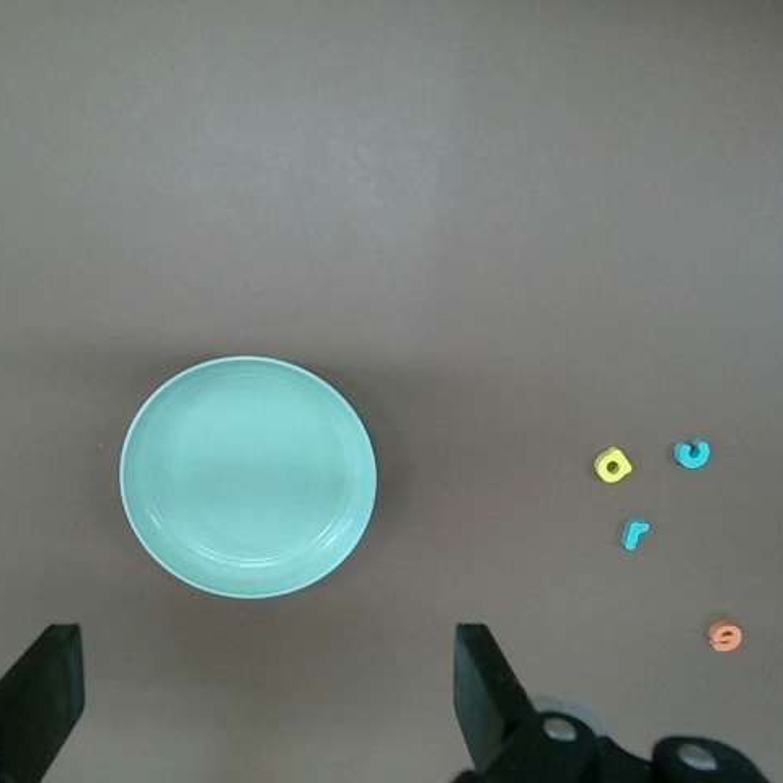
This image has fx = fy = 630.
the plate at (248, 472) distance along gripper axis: 34 cm
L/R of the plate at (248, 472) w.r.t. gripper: left
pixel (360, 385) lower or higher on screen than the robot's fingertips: higher
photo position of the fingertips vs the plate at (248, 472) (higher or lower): lower
